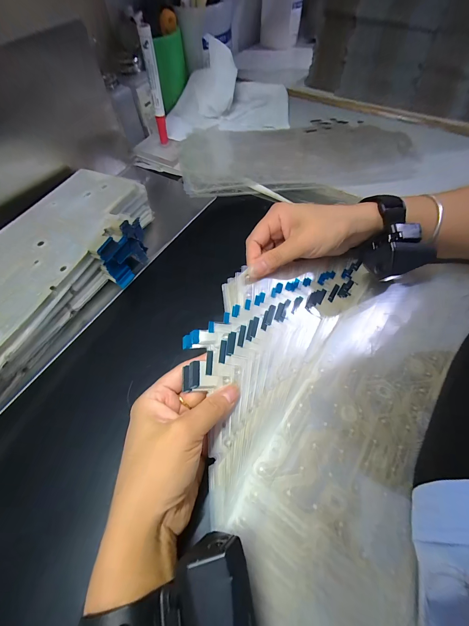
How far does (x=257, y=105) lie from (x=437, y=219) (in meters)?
0.437

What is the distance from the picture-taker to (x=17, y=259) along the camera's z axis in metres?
0.279

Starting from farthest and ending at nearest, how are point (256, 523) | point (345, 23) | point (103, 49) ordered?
point (345, 23), point (103, 49), point (256, 523)

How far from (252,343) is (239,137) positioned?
16.61 inches

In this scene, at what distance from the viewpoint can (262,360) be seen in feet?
0.780

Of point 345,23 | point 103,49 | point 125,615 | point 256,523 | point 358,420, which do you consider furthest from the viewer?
point 345,23

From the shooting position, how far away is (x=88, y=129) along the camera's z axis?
37.7 cm

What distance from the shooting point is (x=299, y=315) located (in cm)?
26.0

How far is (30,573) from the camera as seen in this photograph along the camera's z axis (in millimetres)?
202

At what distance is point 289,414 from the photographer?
0.698 feet

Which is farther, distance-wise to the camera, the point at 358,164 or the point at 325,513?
the point at 358,164

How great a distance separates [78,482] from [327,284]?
1.059 feet

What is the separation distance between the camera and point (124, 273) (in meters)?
0.306

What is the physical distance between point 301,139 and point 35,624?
2.131 feet

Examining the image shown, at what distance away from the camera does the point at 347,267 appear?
30.0 cm

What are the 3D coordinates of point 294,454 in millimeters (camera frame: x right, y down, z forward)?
(45, 107, 199)

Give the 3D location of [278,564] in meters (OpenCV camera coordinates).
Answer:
(0.028, 0.160, 0.169)

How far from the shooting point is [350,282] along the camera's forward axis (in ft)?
0.942

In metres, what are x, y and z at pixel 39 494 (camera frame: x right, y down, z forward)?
(-0.179, 0.167, 0.243)

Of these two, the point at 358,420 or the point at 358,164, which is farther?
the point at 358,164

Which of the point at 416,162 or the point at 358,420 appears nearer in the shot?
the point at 358,420

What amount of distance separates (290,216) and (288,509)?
243 mm

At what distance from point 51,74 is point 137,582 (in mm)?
487
